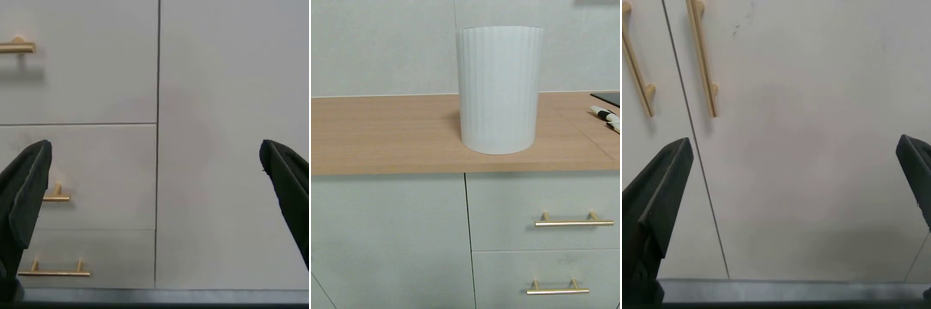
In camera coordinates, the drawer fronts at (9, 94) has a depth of 33.8cm.
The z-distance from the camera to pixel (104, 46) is 30.6cm.
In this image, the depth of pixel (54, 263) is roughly 61.0cm.
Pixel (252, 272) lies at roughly 67.6cm from the camera.
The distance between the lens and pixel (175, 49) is 31.3cm.
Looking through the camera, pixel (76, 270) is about 59.7cm away.
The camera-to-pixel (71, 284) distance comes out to 68.1cm.
